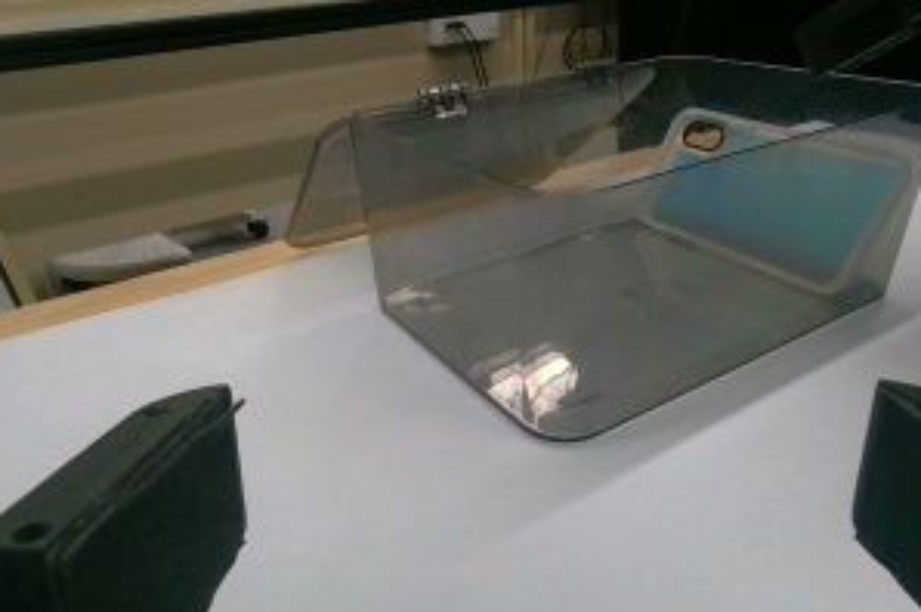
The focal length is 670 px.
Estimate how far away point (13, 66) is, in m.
0.83
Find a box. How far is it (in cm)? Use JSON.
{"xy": [638, 214], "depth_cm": 21.4}
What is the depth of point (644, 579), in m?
0.20
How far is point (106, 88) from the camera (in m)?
1.17
